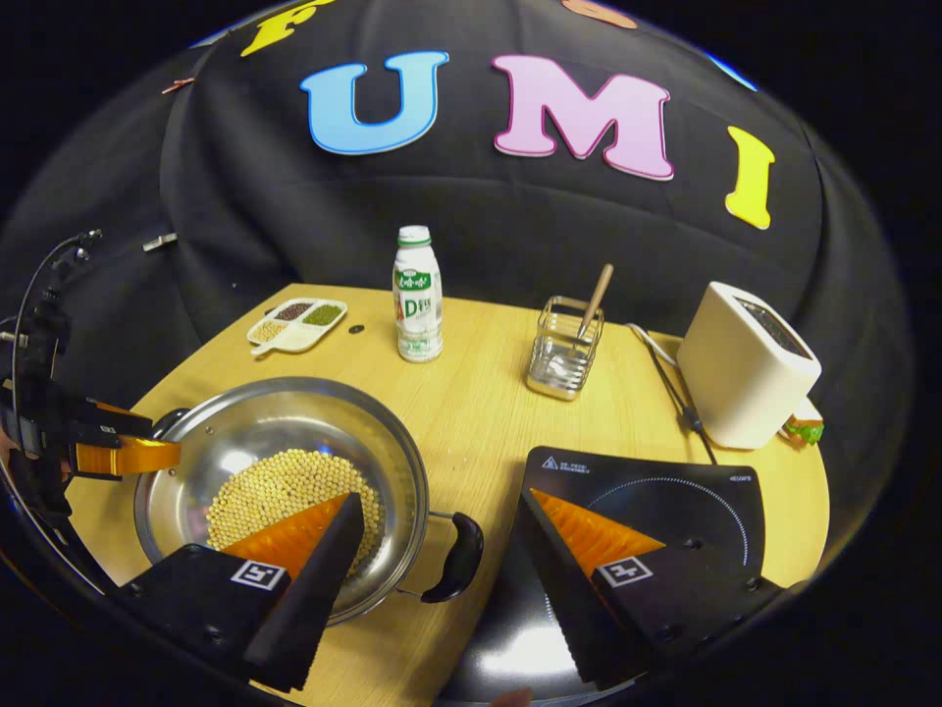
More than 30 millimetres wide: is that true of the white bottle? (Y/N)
Y

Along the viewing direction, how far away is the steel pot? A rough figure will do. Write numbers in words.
Two hundred ninety-two millimetres

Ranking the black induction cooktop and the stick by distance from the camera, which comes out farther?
The stick

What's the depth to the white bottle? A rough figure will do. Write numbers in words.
Three hundred ninety-one millimetres

